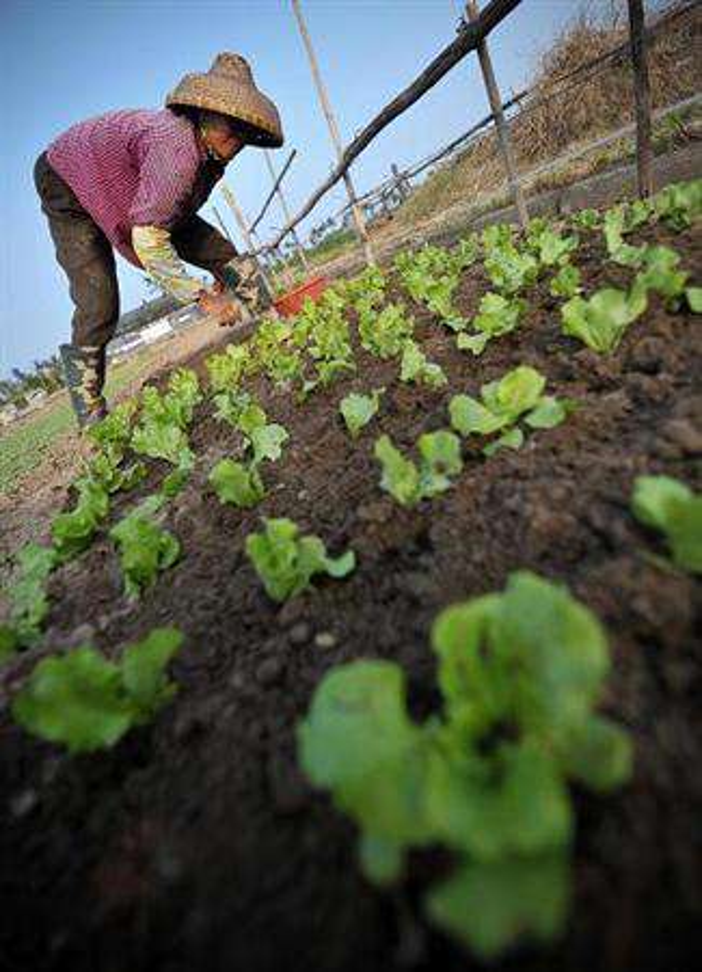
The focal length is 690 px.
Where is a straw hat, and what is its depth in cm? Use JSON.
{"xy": [232, 98], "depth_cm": 205.1}
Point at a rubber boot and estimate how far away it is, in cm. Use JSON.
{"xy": [85, 381], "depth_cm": 268.7}
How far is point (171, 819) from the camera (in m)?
0.840
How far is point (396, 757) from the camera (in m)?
0.700
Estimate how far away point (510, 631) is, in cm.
73.4
